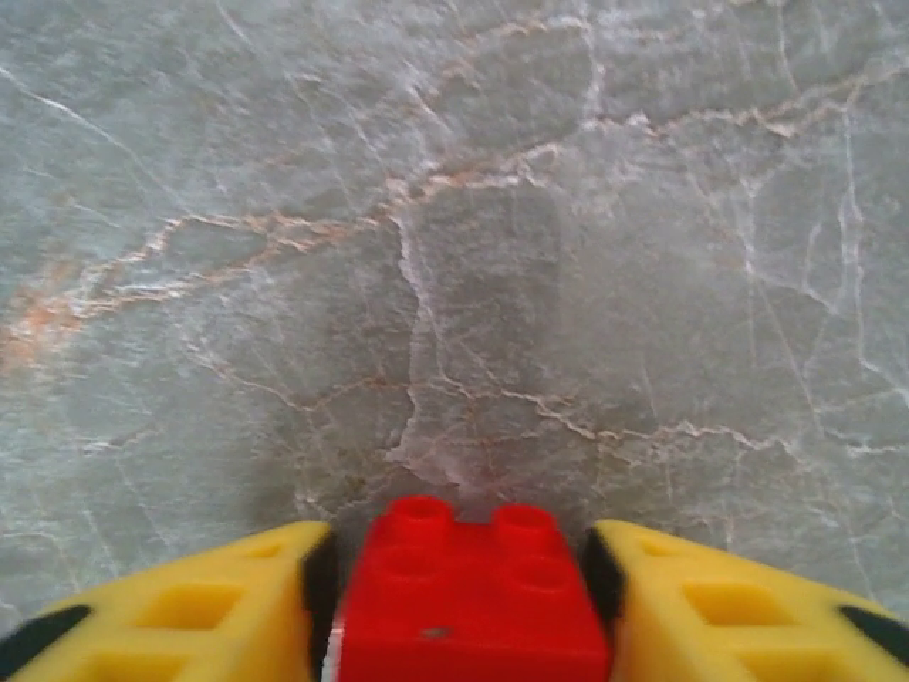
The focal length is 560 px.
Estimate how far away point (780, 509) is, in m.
0.093
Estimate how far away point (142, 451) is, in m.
0.092
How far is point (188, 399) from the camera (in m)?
0.091
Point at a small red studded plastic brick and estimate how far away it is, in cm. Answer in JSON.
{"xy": [449, 603], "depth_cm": 6.8}
